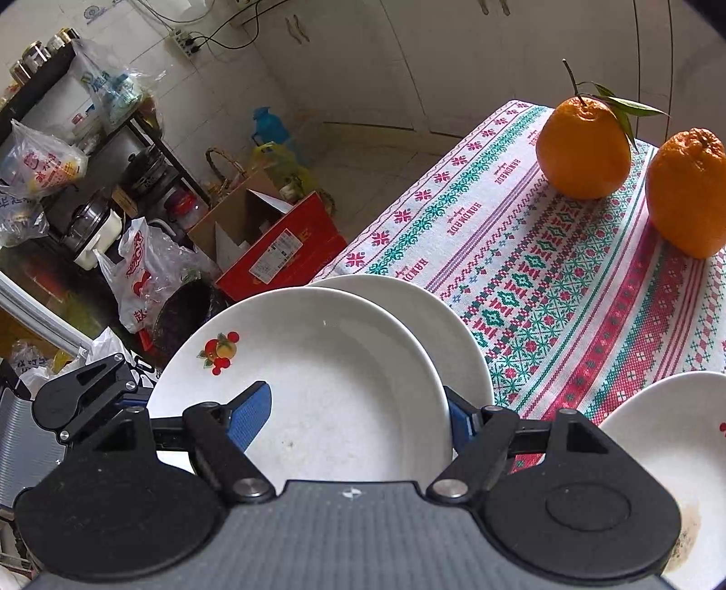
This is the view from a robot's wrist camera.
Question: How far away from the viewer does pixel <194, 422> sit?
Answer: about 0.081 metres

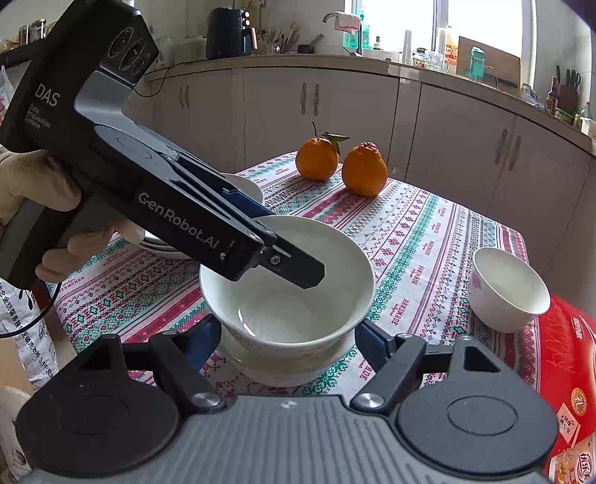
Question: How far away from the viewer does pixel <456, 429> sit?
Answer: about 0.040 metres

